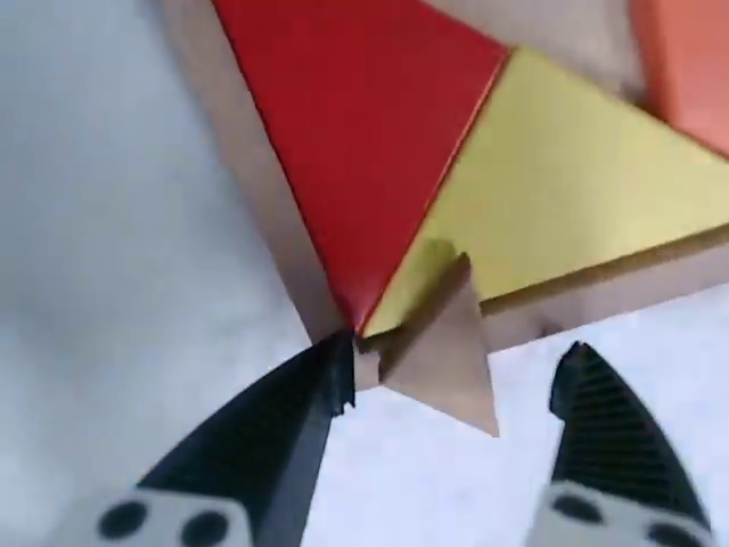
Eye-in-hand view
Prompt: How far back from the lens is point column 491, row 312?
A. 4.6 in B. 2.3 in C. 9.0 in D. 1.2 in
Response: A

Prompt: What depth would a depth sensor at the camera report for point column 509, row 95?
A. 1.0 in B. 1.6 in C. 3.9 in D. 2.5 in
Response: C

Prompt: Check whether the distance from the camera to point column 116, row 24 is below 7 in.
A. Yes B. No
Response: A

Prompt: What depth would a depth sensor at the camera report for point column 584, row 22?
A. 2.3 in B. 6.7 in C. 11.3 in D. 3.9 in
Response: D

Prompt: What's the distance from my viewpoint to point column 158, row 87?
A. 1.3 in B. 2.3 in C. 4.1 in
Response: C

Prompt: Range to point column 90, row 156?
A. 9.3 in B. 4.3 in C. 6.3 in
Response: B

